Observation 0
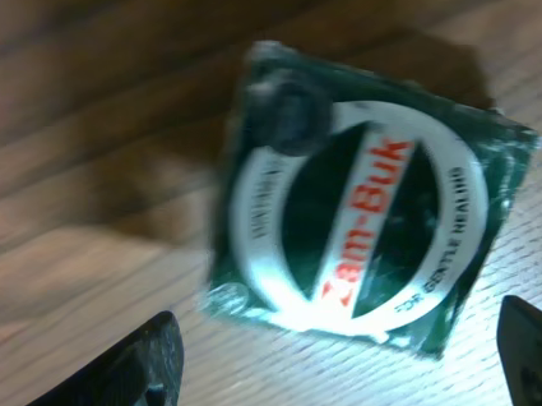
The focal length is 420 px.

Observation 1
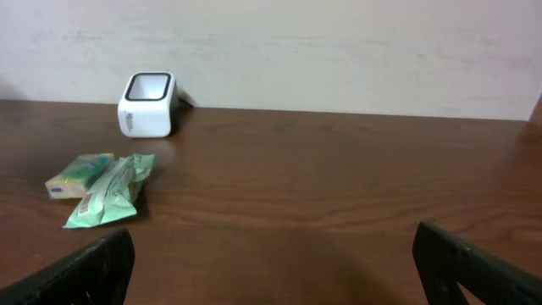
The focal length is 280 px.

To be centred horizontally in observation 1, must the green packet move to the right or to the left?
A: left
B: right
B
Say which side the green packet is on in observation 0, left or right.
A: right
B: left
A
